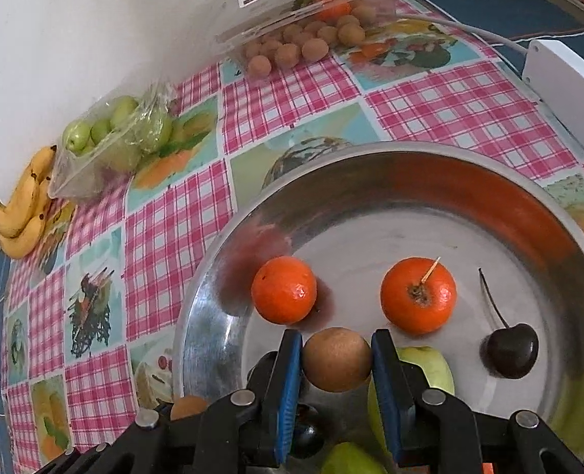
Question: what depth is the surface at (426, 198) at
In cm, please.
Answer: roughly 16.8 cm

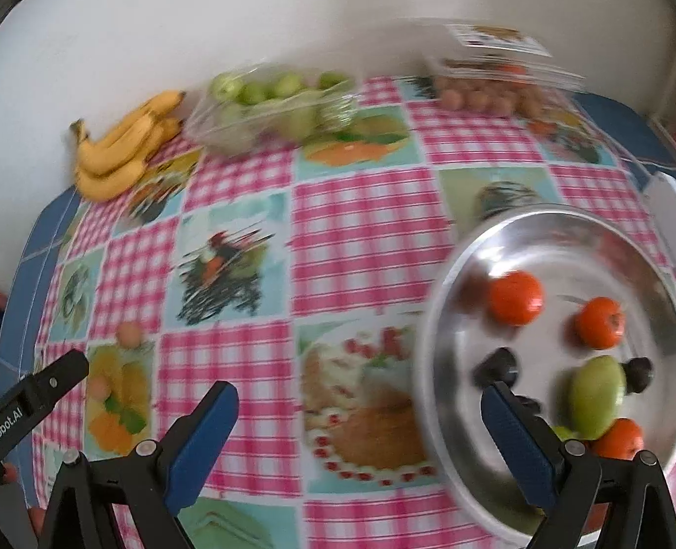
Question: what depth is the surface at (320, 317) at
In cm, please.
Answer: roughly 20.7 cm

